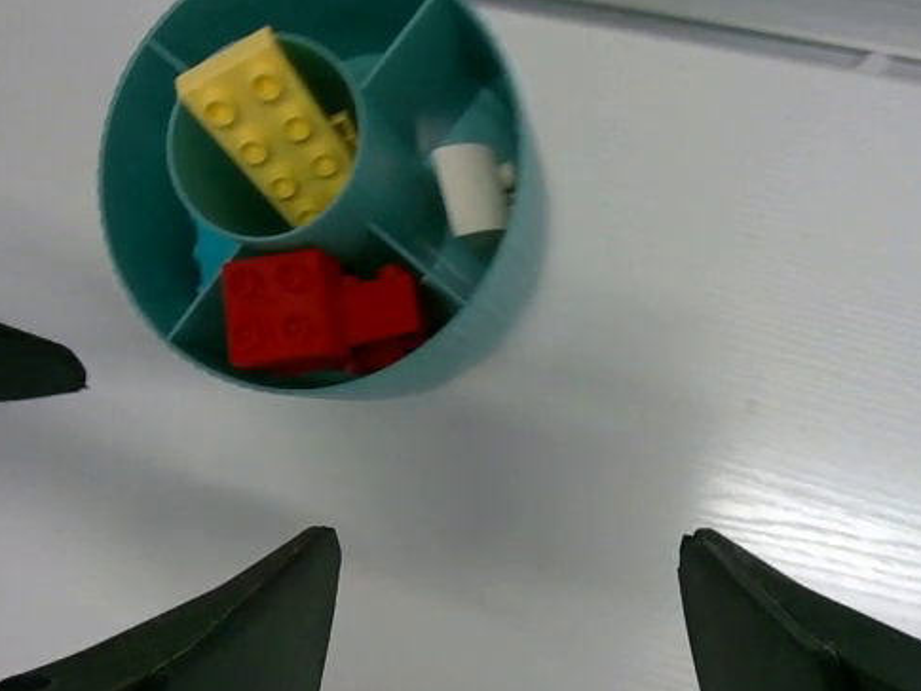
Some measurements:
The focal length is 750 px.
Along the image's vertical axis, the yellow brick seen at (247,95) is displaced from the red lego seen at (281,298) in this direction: up.
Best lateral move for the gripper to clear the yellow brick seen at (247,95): right.
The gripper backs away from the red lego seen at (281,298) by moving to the right.
